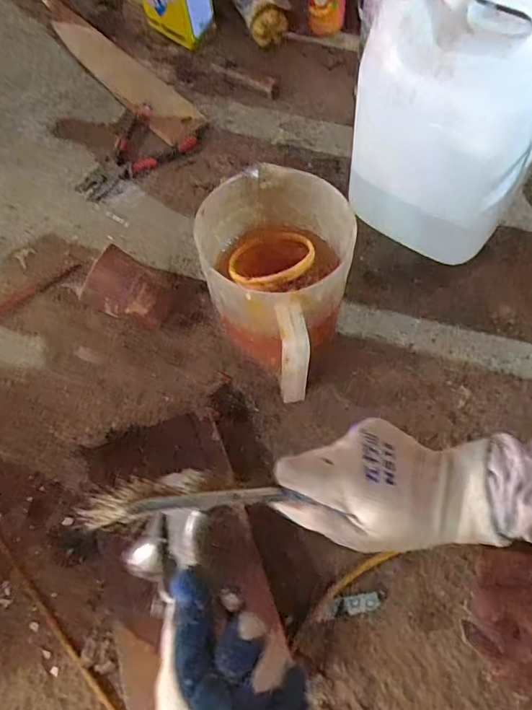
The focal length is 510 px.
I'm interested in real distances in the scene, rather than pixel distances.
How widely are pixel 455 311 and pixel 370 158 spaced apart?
204mm

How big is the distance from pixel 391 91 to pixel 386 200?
0.470 ft

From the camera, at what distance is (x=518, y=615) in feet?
1.56

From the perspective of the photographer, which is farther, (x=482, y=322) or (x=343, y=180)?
(x=343, y=180)

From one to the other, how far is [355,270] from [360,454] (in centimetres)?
37.7

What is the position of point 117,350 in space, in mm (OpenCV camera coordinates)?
(-181, -6, 627)

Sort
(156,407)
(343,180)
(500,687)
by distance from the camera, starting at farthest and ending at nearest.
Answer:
1. (343,180)
2. (156,407)
3. (500,687)

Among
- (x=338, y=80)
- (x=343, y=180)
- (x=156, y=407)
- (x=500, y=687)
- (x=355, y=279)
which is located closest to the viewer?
(x=500, y=687)

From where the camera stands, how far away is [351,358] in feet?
1.96

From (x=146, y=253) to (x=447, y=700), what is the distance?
1.962 feet

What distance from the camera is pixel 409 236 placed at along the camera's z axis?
0.63 metres

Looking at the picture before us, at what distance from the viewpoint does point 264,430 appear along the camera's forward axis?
570 millimetres

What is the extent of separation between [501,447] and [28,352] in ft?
1.78

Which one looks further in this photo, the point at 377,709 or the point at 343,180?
the point at 343,180

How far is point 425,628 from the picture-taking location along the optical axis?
0.48 metres

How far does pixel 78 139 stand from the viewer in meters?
0.79

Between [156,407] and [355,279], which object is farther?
[355,279]

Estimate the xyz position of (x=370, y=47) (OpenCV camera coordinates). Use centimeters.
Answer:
(9.4, -27.6, 46.2)

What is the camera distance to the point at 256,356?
1.680 ft

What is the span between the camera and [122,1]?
94.3 cm

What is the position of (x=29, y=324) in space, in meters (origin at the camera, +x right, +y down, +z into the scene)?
(-0.300, -0.039, 0.653)

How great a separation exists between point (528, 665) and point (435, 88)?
52.4cm

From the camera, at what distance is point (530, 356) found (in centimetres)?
58.2
